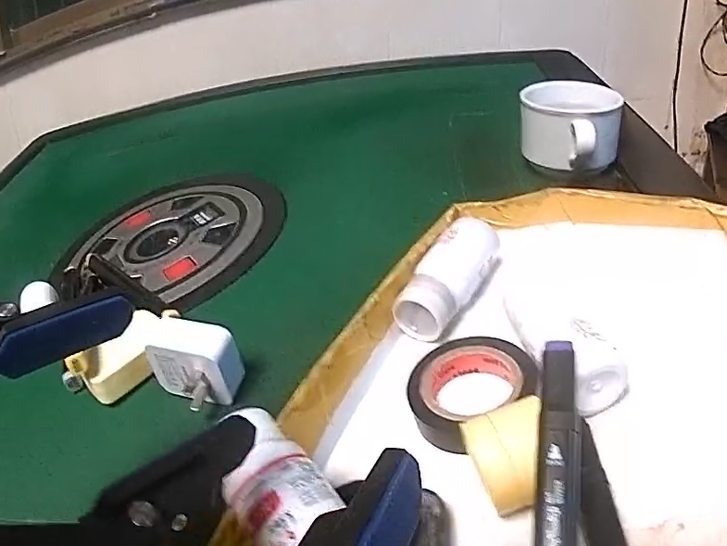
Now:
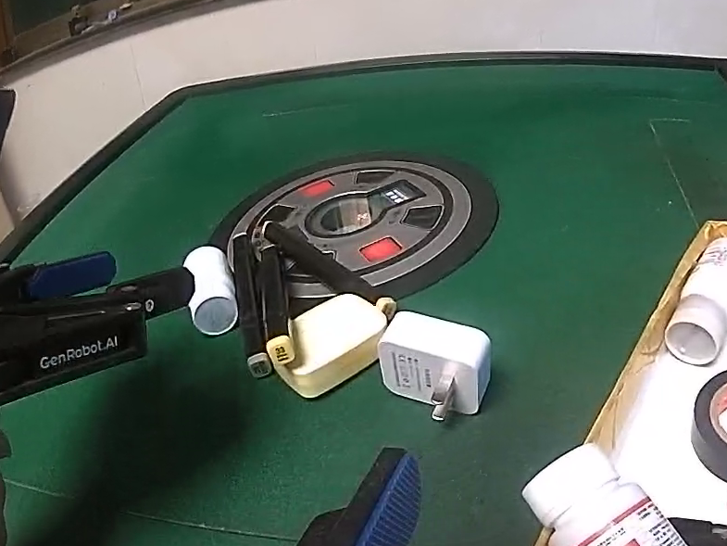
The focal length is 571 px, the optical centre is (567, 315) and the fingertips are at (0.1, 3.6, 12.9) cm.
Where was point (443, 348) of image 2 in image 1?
[191, 345]
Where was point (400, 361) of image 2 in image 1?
[162, 361]
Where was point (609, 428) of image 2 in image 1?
[324, 406]
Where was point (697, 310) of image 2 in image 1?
[416, 288]
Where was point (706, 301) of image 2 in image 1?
[425, 279]
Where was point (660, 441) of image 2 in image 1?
[390, 415]
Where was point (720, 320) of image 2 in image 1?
[441, 295]
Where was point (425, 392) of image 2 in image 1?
[184, 387]
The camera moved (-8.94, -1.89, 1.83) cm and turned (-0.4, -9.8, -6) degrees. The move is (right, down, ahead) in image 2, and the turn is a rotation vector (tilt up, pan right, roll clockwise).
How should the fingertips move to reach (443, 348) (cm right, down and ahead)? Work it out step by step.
In image 1: (191, 345)
Lens distortion: too large to triangulate
Depth by eye ~ 24.8 cm
Right of the camera = (x - centre x) * depth / focal length = (443 - 567) * 24.8 / 571 = -5.4 cm
Down from the camera = (y - centre y) * depth / focal length = (348 - 315) * 24.8 / 571 = 1.4 cm
Offset = (right, down, depth) - fingertips = (-5.4, 1.4, 24.8) - (0.1, 3.6, 12.9) = (-5.5, -2.2, 11.9) cm
Between the fingers? no
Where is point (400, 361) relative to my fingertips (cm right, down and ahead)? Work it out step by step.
In image 1: (162, 361)
Lens distortion: too large to triangulate
Depth by eye ~ 25.2 cm
Right of the camera ~ -7.6 cm
Down from the camera ~ 2.1 cm
Offset = (right, down, depth) - fingertips = (-7.6, 2.1, 25.2) - (0.1, 3.6, 12.9) = (-7.7, -1.5, 12.3) cm
Between the fingers? no
